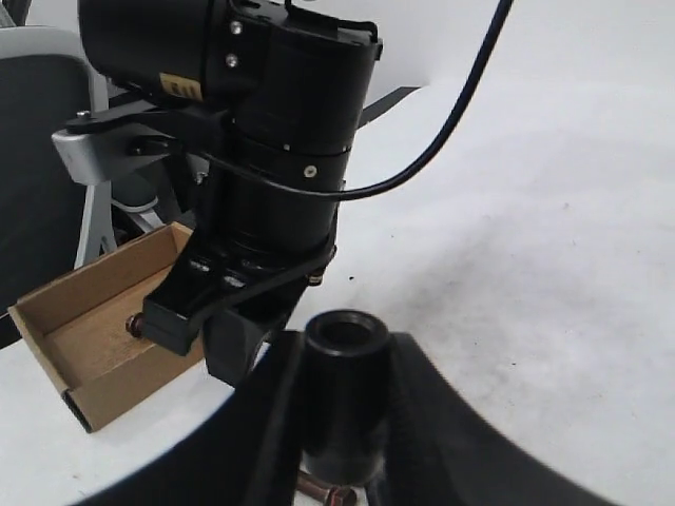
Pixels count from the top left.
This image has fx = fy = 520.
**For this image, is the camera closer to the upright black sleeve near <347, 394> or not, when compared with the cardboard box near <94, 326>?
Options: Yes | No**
Yes

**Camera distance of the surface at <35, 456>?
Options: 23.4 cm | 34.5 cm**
34.5 cm

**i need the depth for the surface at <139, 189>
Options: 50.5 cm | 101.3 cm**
101.3 cm

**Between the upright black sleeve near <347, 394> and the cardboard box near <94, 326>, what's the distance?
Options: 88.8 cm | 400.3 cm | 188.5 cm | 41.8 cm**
41.8 cm

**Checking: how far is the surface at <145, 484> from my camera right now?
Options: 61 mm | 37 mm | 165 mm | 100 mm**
61 mm

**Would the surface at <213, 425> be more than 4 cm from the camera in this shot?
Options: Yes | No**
Yes

